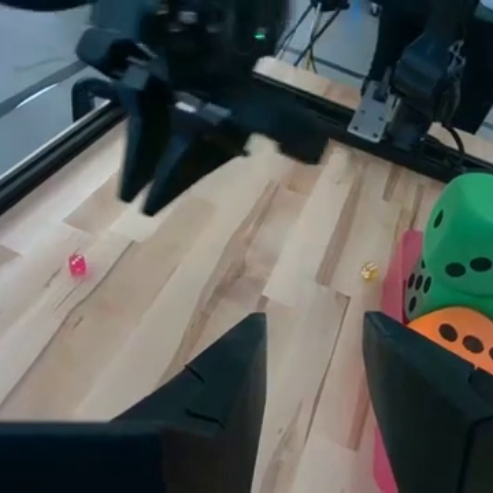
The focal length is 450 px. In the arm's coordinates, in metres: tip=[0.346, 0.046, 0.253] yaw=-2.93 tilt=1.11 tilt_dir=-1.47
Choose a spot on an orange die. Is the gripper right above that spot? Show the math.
Orange die: at (455, 327)
Spot straight below the gripper: below the image
Offset right in the image: about 0.181 m
Offset up in the image: about 0.143 m
Image right, in the arm's axes = (cos(yaw), sin(yaw)) = (cos(-2.93), sin(-2.93)) = (-0.978, -0.210)
Image up, in the arm's axes = (-sin(yaw), cos(yaw)) = (0.210, -0.978)
Move = offset right * image right + offset up * image up = 0.181 * (-0.978, -0.210) + 0.143 * (0.210, -0.978) = (-0.147, -0.178) m
Target = tip + move = (0.346, 0.046) + (-0.147, -0.178) = (0.199, -0.132) m
Length of the move = sqrt((-0.147)^2 + (-0.178)^2) = 0.231 m
Lined up (within 0.02 m)? 0.231 >= 0.02, so no
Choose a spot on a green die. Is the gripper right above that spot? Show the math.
Green die: at (485, 234)
Spot straight below the gripper: below the image
Offset right in the image: about 0.178 m
Offset up in the image: about 0.181 m
Image right, in the arm's axes = (cos(yaw), sin(yaw)) = (cos(-2.93), sin(-2.93)) = (-0.978, -0.210)
Image up, in the arm's axes = (-sin(yaw), cos(yaw)) = (0.210, -0.978)
Move = offset right * image right + offset up * image up = 0.178 * (-0.978, -0.210) + 0.181 * (0.210, -0.978) = (-0.136, -0.214) m
Target = tip + move = (0.346, 0.046) + (-0.136, -0.214) = (0.210, -0.168) m
Length of the move = sqrt((-0.136)^2 + (-0.214)^2) = 0.254 m
Lined up (within 0.02 m)? 0.254 >= 0.02, so no
